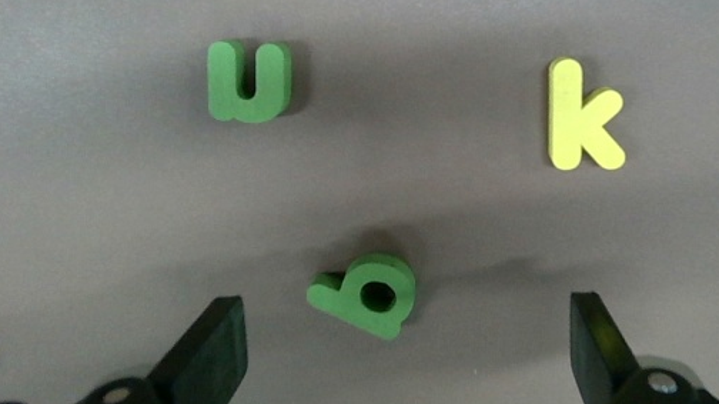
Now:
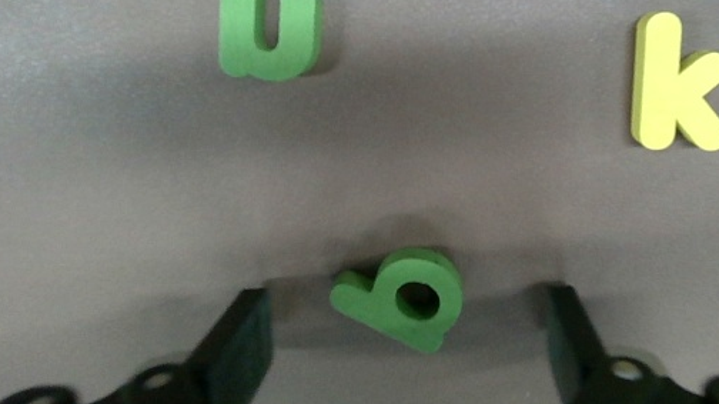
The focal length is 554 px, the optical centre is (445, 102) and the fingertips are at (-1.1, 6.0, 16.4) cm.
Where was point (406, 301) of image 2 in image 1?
[368, 297]
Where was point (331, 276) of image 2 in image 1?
[307, 277]
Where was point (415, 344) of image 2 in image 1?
[378, 332]
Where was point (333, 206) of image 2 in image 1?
[307, 221]
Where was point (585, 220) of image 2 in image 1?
[514, 226]
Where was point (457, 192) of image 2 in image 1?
[408, 206]
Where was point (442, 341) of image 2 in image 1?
[400, 328]
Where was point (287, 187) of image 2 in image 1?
[268, 206]
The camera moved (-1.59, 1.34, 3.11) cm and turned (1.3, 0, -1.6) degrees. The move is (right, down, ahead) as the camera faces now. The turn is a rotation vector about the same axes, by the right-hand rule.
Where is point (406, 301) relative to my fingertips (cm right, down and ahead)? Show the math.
In image 1: (368, 297)
Lens distortion: small
With the camera's turn undone = (368, 297) rotated by (-1.3, 0, 1.6) degrees = (362, 309)
Shift in x = 362 - 406 = -44 px
Pixels from centre = 362 - 445 = -83 px
Depth = (focal length * move right - pixels from centre * move ahead) / shift = (554 * (-1.59) - (-83) * 3.11) / (-44) = (-880.86 - (-258.13)) / (-44) = -622.73 / (-44) = 14.2 cm
Right of the camera = (x - centre x) * depth / focal length = (406 - 445) * 14.2 / 554 = -1.0 cm
Down from the camera = (y - centre y) * depth / focal length = (301 - 102) * 14.2 / 554 = 5.1 cm
From the fingertips = (right, down, depth) - fingertips = (-1.0, 5.1, 14.2) - (-1.1, 6.0, 16.4) = (0.1, -0.9, -2.2) cm
Between the fingers? maybe
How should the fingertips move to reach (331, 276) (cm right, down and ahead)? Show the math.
In image 1: (307, 277)
Lens distortion: small
With the camera's turn undone = (307, 277) rotated by (-1.3, 0, 1.6) degrees = (301, 287)
Shift in x = 301 - 331 = -30 px
Pixels from centre = 301 - 445 = -144 px
Depth = (focal length * move right - pixels from centre * move ahead) / shift = (554 * (-1.59) - (-144) * 3.11) / (-30) = (-880.86 - (-447.84)) / (-30) = -433.02 / (-30) = 14.4 cm
Right of the camera = (x - centre x) * depth / focal length = (331 - 445) * 14.4 / 554 = -3.0 cm
Down from the camera = (y - centre y) * depth / focal length = (276 - 102) * 14.4 / 554 = 4.5 cm
From the fingertips = (right, down, depth) - fingertips = (-3.0, 4.5, 14.4) - (-1.1, 6.0, 16.4) = (-1.9, -1.5, -2.0) cm
Between the fingers? maybe
